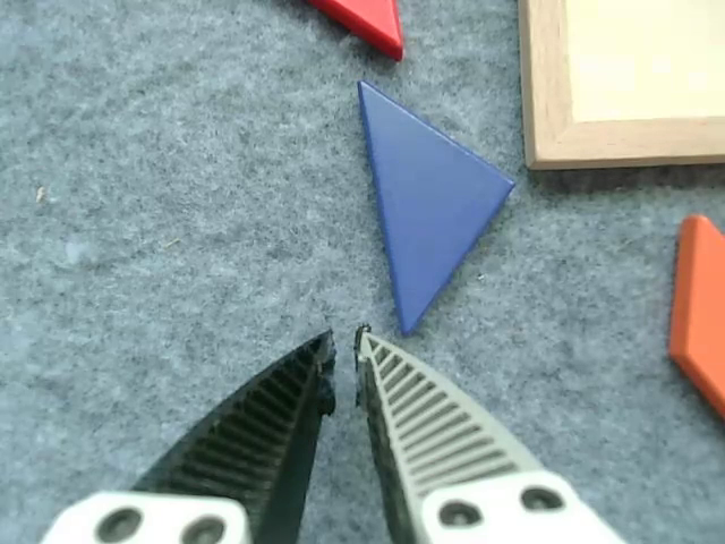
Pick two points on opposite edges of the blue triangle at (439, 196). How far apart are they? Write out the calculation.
True size ≈ 3.3 cm
Opposite edges: (378, 208), (512, 184)
Apparent size = sqrt((512 - 378)^2 + (208 - 184)^2) = 136 px
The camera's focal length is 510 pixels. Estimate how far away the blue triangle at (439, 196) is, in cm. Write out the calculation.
Depth = focal length * true size / apparent size = 510 * 3.3 / 136 = 12.4 cm
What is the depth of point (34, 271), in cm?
13.8
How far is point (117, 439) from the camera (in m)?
0.134
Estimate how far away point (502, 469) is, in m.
0.080
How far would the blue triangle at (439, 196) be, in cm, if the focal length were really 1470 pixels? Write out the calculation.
Depth = focal length * true size / apparent size = 1470 * 3.3 / 136 = 35.7 cm
